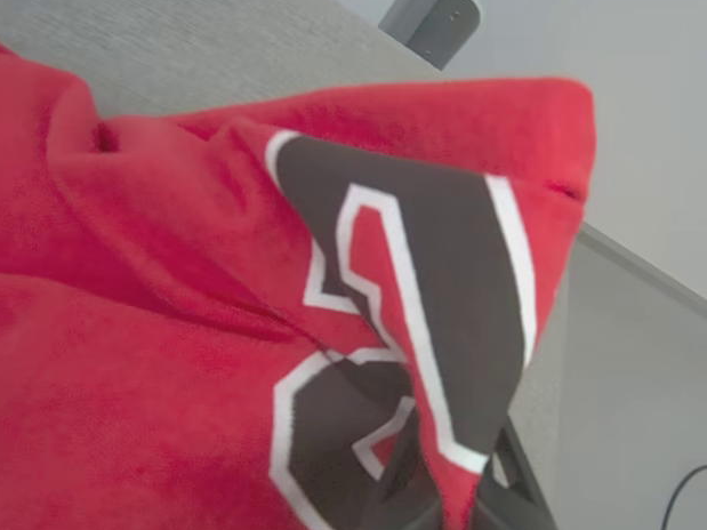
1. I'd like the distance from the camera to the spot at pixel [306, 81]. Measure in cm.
The spot at pixel [306, 81] sits about 28 centimetres away.
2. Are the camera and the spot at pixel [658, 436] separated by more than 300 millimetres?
Yes
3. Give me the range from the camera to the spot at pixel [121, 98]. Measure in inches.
The depth is 9 inches.
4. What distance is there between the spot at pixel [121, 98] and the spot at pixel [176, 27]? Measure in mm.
Best guess: 47 millimetres.
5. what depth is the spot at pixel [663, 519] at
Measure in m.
0.52 metres from the camera.
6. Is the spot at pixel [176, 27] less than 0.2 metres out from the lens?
No
